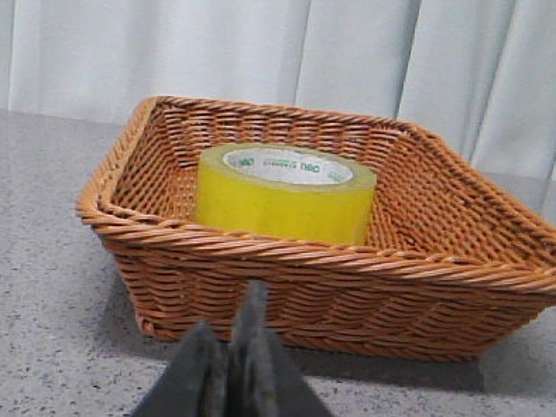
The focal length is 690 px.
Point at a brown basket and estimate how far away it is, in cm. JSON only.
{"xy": [459, 265], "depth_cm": 29.9}
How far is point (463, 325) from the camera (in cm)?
32.5
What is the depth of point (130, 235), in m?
0.29
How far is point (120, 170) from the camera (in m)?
0.37
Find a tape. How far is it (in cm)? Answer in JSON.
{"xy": [284, 191], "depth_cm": 37.9}
